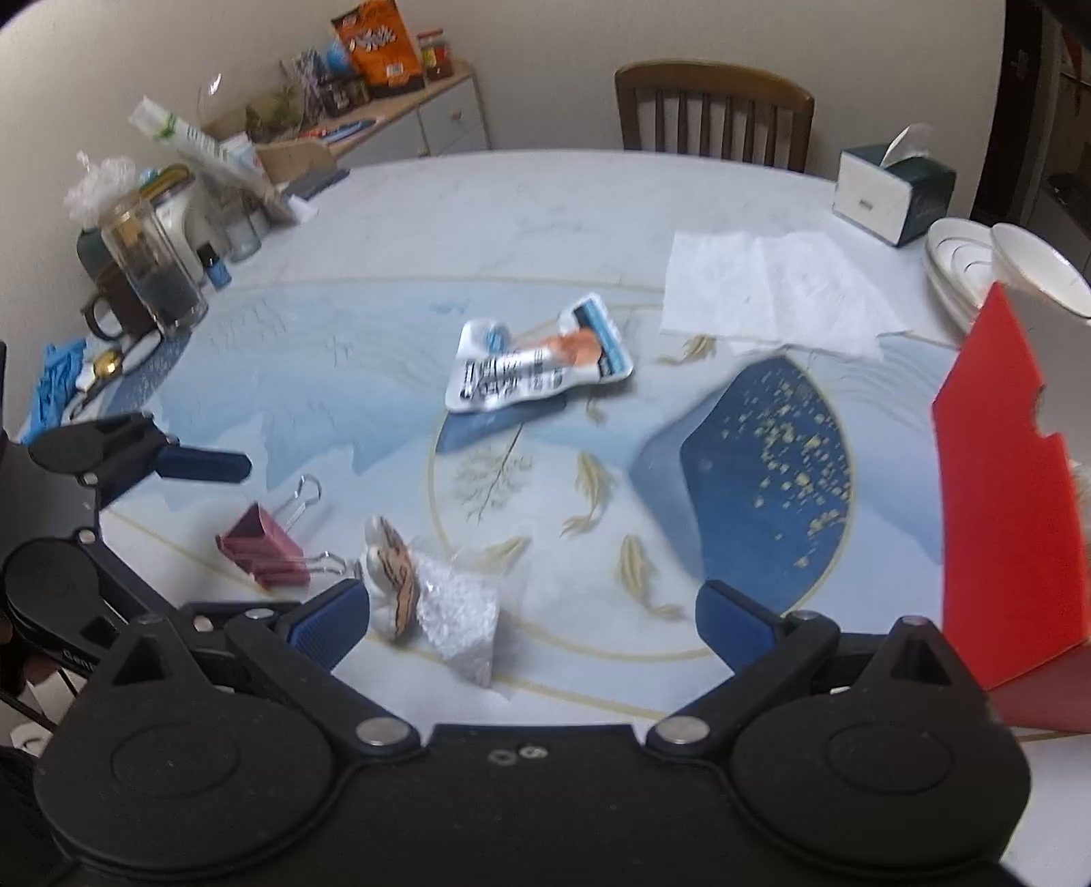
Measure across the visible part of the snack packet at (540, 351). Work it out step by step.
Real span ≈ 11.0 cm
Edges: (452, 371), (619, 334)
Apparent span = sqrt((619 - 452)^2 + (371 - 334)^2) = 171 px
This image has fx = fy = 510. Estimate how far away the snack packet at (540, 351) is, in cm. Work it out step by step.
Distance = focal length * real span / apparent span = 510 * 11.0 / 171 = 32.8 cm
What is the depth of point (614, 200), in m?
0.469
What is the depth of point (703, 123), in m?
0.953
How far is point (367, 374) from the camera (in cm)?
36.0
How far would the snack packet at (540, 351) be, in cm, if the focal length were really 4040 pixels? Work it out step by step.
Distance = focal length * real span / apparent span = 4040 * 11.0 / 171 = 259.9 cm
